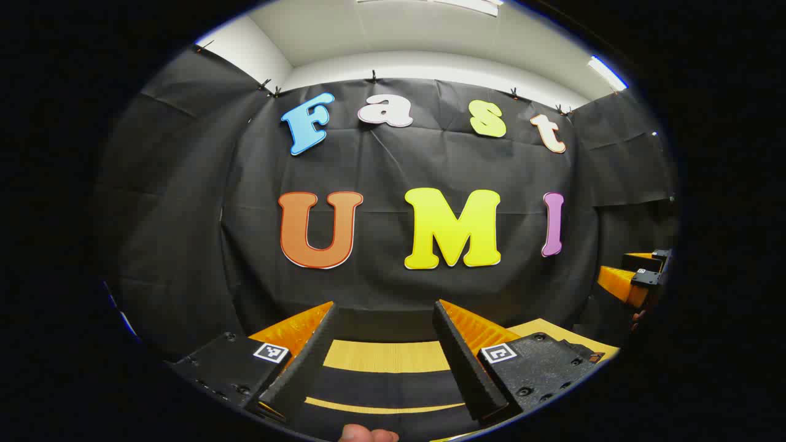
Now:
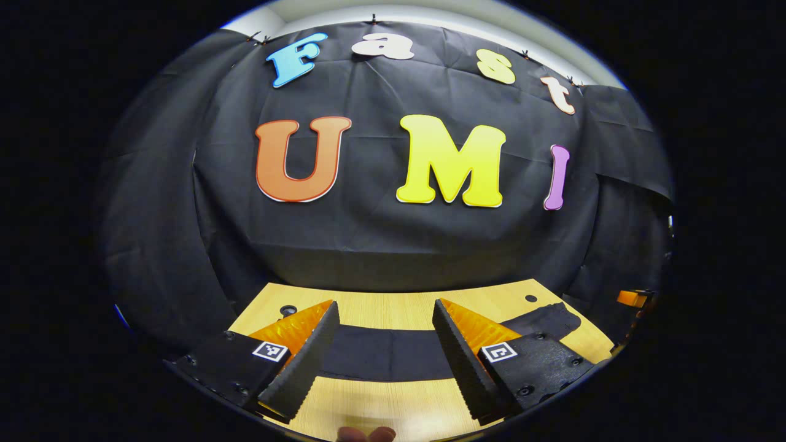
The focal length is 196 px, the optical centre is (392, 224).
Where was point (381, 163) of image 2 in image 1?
[390, 235]
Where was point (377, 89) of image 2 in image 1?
[383, 163]
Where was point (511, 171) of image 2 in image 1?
[507, 228]
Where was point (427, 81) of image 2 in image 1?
[426, 149]
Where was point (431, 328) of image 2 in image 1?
[439, 373]
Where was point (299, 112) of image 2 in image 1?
[317, 184]
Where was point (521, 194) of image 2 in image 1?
[518, 248]
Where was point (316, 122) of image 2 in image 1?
[332, 196]
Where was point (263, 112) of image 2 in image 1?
[284, 180]
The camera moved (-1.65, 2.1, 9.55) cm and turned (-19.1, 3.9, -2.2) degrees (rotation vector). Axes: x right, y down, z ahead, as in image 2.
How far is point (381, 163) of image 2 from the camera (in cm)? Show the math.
In image 1: (390, 235)
Lens distortion: too large to triangulate
Estimated depth ≈ 54.4 cm
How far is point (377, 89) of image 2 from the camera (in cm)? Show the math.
In image 1: (383, 163)
Lens distortion: too large to triangulate
Estimated depth ≈ 49.2 cm
